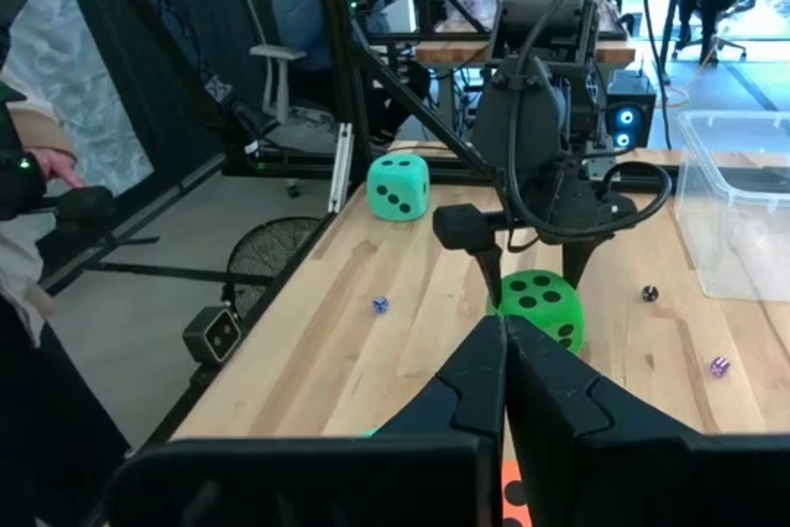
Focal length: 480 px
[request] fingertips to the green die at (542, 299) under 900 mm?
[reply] Yes
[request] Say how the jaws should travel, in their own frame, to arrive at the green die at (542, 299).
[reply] Right by 61 mm, down by 140 mm and forward by 313 mm
